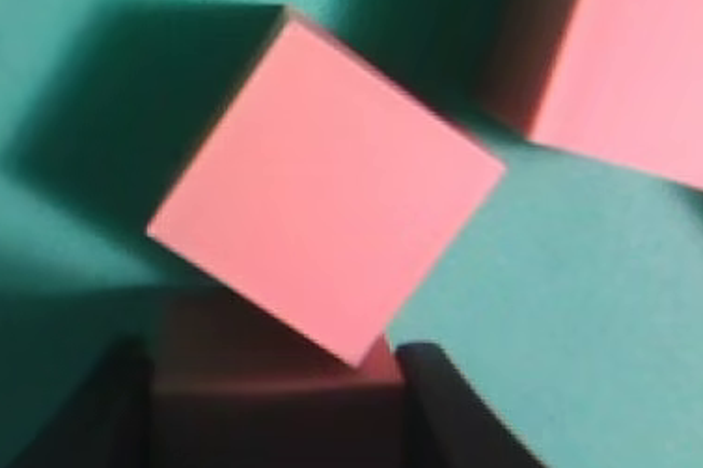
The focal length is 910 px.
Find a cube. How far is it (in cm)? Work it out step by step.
Position in the image: (276, 439)
Edge pixels: (154, 451), (400, 455)
Span in the image = √((400 - 154)² + (455 - 451)²) = 246 px
Physical span ≈ 2.8 cm
Depth = focal length × physical span / span in the image = 910 × 2.8 / 246 = 10.4 cm
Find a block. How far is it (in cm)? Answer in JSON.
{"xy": [677, 19], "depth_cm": 10.2}
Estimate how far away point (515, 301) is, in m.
0.140
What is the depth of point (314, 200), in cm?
10.6
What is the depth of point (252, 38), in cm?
13.2
